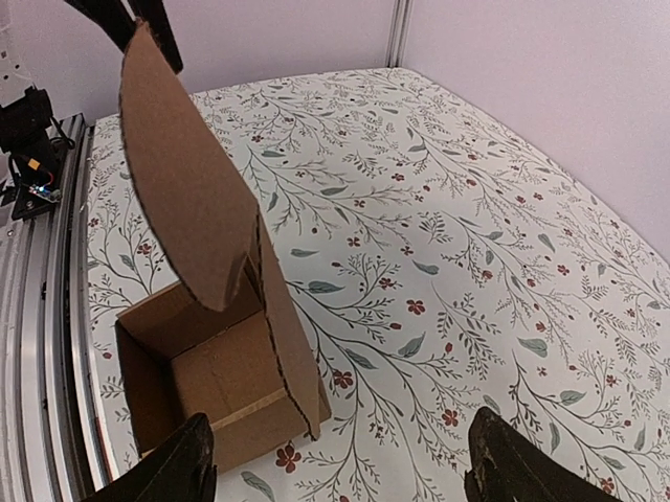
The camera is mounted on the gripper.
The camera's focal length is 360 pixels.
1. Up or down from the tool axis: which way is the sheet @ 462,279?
In the gripper frame, the vertical direction toward the sheet @ 462,279 is down.
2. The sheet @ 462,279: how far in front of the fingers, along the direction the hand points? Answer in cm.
Estimated 23 centimetres.
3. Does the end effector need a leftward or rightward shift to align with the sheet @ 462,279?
Right!
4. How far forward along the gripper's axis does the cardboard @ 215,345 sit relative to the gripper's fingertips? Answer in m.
Roughly 0.14 metres.
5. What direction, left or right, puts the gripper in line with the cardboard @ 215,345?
My answer: left.
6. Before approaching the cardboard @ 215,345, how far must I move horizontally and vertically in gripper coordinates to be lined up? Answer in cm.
Move the gripper 9 centimetres to the left and 9 centimetres down.
